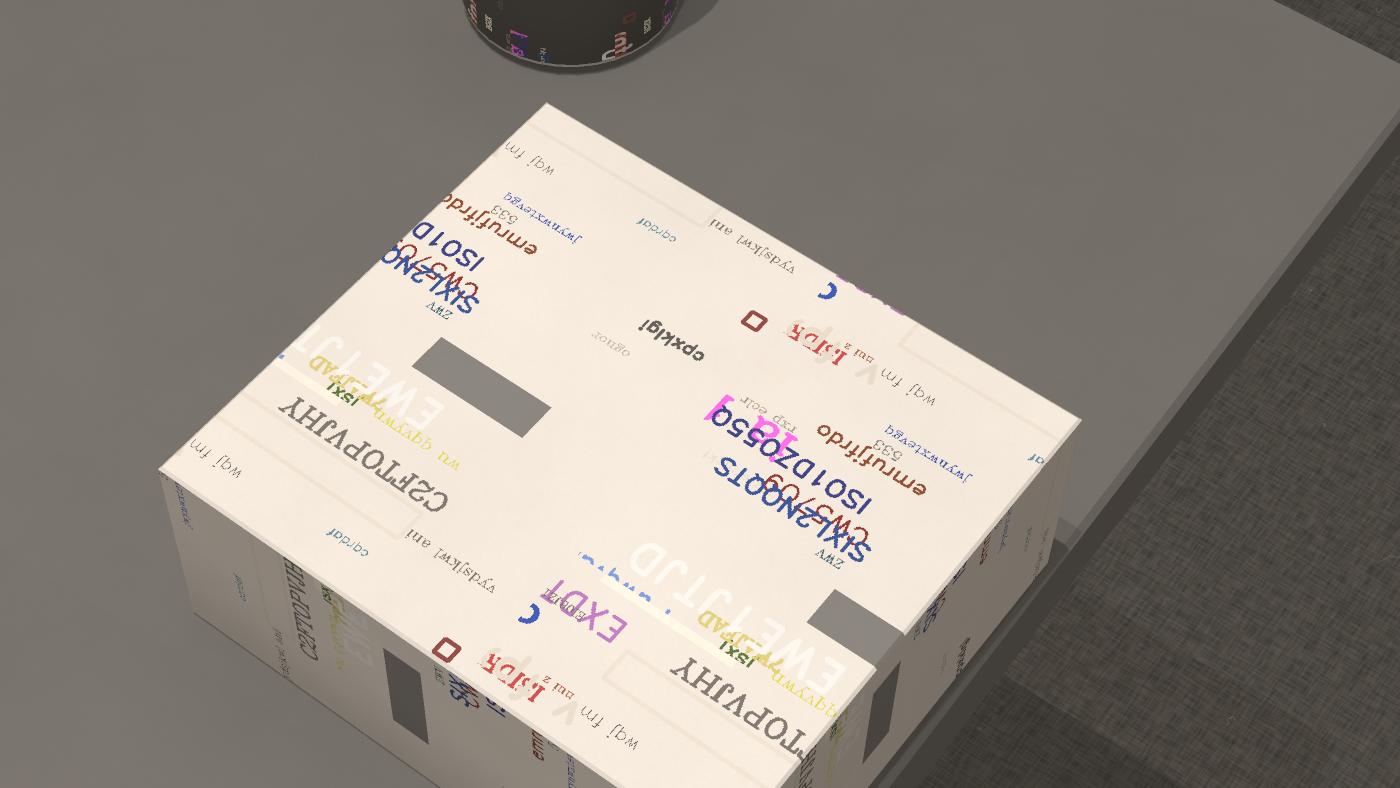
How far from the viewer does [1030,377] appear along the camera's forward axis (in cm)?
74.0

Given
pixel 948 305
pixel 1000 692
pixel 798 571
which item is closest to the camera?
pixel 798 571

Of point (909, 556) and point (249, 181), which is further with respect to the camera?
point (249, 181)

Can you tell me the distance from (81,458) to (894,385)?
0.724 ft

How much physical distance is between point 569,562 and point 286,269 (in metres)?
0.174

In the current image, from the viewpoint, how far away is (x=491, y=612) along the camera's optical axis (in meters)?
0.615

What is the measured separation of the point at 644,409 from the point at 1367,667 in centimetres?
103.4

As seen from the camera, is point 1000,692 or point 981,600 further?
point 1000,692

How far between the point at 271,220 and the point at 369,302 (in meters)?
0.111

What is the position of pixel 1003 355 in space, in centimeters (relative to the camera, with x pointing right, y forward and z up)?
(8.3, 74.4, 1.1)

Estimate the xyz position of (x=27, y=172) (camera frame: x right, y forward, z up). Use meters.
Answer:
(-0.192, 0.773, 0.063)

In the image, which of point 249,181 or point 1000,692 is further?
point 1000,692

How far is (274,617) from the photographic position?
65.5 centimetres

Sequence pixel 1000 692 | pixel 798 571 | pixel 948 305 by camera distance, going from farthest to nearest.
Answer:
pixel 1000 692 → pixel 948 305 → pixel 798 571

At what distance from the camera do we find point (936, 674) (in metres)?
0.663

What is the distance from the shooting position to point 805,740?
598 millimetres

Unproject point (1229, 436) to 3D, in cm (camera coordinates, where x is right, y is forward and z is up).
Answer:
(32.9, 168.1, -2.6)

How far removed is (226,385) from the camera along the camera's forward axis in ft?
2.400

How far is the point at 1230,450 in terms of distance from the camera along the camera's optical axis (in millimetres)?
1675

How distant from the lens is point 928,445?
2.115 ft

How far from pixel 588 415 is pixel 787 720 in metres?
0.094

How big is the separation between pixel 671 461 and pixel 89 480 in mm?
170

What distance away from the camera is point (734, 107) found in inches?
31.26
